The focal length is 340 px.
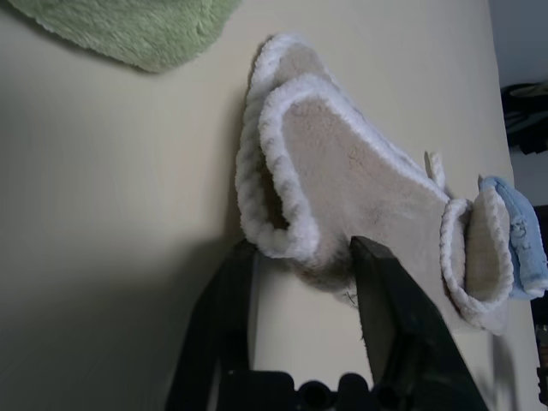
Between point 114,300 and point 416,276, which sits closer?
point 114,300

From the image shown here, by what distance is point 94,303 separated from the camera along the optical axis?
3.65 inches

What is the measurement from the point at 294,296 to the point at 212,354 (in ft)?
0.302

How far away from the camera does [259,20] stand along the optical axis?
0.532 feet

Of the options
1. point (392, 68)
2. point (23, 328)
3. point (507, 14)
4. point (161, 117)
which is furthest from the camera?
point (507, 14)

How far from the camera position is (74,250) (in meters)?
0.091

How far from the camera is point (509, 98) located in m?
1.631

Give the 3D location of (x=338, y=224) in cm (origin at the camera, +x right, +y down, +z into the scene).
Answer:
(2.6, 0.6, 13.5)

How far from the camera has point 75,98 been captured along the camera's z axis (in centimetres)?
9.6

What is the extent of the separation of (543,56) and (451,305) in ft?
5.510

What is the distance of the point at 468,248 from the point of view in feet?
0.976

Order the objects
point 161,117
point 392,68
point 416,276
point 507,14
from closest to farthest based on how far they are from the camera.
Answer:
1. point 161,117
2. point 416,276
3. point 392,68
4. point 507,14

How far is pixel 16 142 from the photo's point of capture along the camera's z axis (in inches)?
3.31

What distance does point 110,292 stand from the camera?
96mm

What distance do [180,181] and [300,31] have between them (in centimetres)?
12.3

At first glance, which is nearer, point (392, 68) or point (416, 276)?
point (416, 276)

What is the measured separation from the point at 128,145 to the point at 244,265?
0.053 m

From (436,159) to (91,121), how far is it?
0.307 m

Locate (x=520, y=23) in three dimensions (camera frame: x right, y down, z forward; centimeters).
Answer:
(93.8, -70.3, 127.3)

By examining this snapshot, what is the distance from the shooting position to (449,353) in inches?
2.65

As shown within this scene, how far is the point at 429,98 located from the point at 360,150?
0.259 m

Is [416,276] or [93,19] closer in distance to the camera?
[93,19]

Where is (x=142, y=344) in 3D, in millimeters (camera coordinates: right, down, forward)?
(-39, 41, 101)
